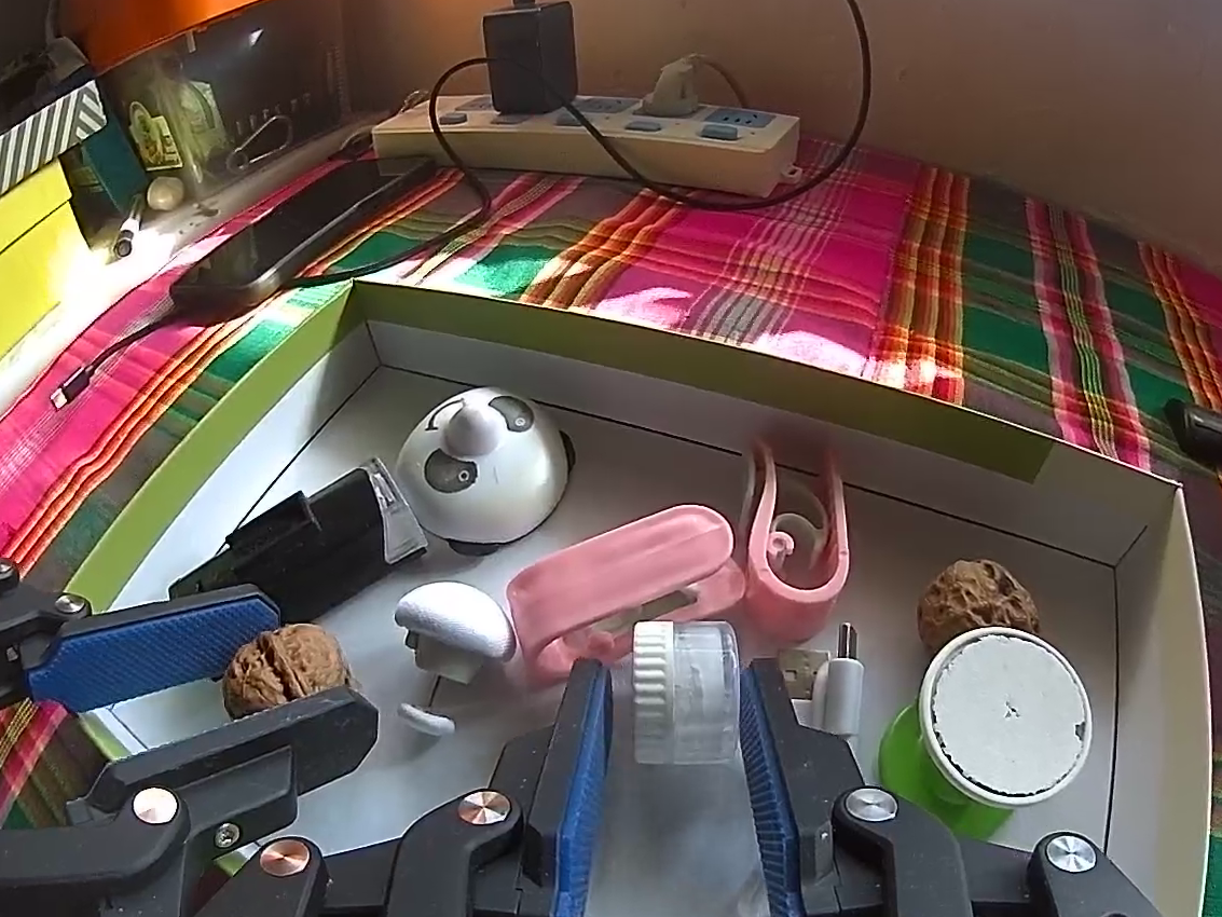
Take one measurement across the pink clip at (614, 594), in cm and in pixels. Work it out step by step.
True size ≈ 4.5 cm
Edge pixels: (517, 632), (733, 548)
Size in the image = √((733 − 517)² + (632 − 548)²) = 232 px
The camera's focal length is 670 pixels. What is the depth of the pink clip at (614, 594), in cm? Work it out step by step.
Distance from the camera = focal length × true size / size in the image = 670 × 4.5 / 232 = 13.0 cm
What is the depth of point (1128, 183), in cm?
29.3
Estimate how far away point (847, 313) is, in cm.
23.0
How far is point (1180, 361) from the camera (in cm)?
22.8
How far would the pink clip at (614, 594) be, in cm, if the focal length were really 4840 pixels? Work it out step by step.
Distance from the camera = focal length × true size / size in the image = 4840 × 4.5 / 232 = 93.9 cm
